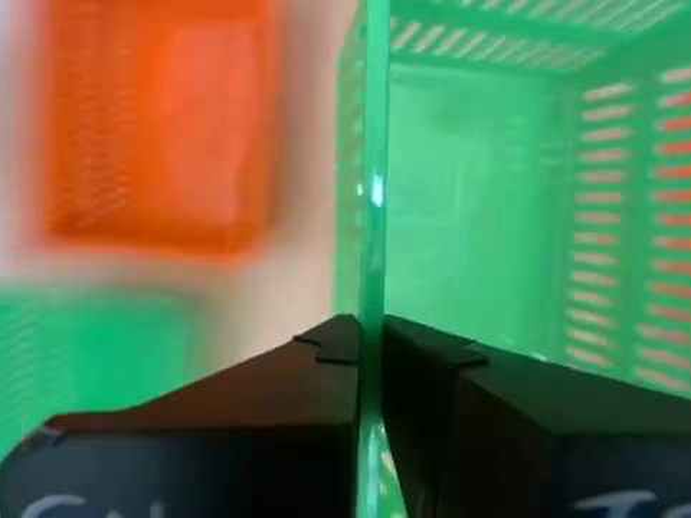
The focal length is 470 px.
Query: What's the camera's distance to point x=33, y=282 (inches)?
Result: about 10.4 in
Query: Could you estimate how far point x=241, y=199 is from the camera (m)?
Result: about 0.263 m
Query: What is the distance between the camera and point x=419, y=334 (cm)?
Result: about 7.9 cm
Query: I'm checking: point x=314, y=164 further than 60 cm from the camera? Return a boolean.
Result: false
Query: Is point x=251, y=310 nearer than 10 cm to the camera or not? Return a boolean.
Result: false
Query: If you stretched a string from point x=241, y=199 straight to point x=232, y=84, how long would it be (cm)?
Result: about 6.6 cm
